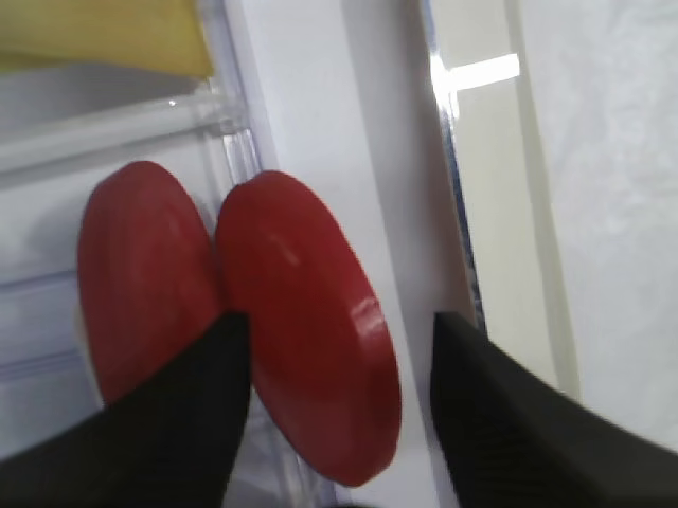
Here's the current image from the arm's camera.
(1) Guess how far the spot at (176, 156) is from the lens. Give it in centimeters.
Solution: 17.6
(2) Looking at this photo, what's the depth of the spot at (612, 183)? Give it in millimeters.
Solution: 175
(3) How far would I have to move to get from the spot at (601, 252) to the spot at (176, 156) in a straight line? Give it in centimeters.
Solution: 14.8
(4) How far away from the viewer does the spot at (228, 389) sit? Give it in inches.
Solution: 3.9
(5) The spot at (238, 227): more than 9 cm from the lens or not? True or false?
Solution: True.
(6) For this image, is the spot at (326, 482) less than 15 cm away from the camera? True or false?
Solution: False.
